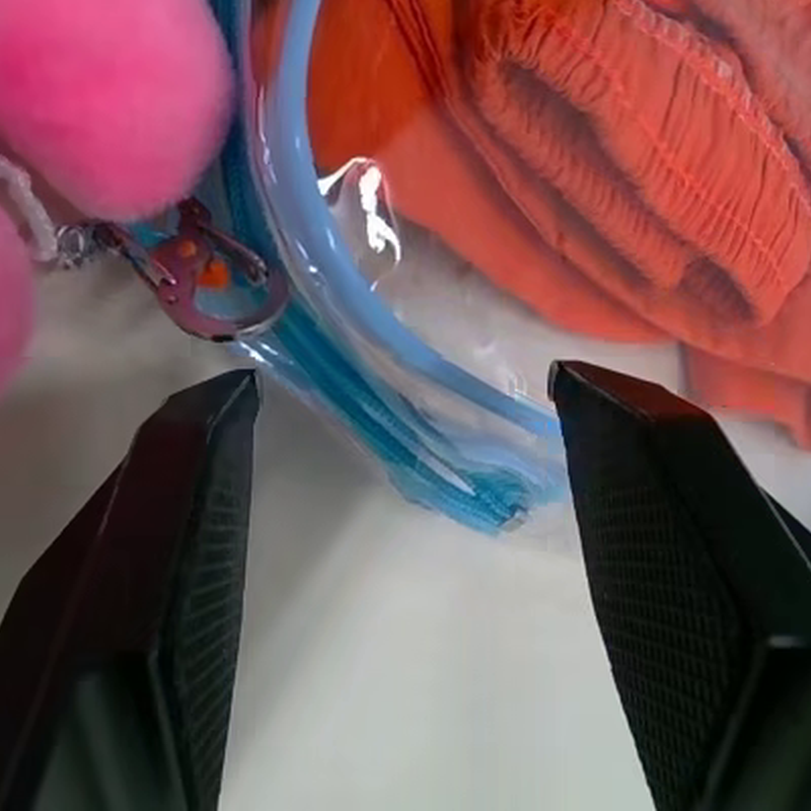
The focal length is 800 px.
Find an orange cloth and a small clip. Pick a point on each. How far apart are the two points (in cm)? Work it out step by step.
Orange cloth: at (716, 151), depth ≈ 13.5 cm
Small clip: at (175, 264), depth ≈ 10.4 cm
Difference in the image plane ≈ 8.6 cm
Depth difference = 13.5 - 10.4 = 3.1 cm
Straight-line distance = sqrt(difference in the image plane^2 + depth difference^2) = sqrt(8.6^2 + 3.1^2) = 9.1 cm
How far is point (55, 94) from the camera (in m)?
0.08
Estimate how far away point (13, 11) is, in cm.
7.4
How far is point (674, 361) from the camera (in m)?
0.17
